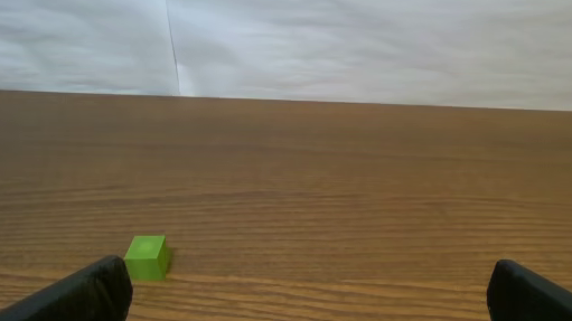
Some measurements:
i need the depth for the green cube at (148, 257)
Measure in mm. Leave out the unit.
302
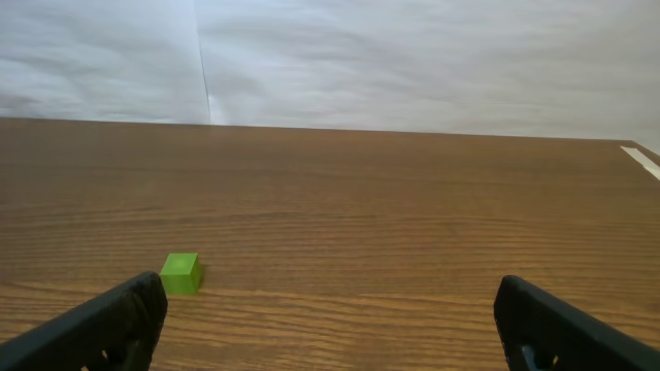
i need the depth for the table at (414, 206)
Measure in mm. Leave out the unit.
432
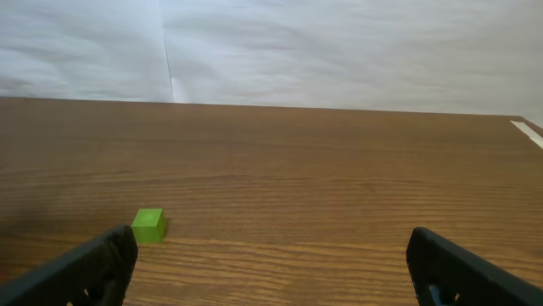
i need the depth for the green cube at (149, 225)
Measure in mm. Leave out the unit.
296
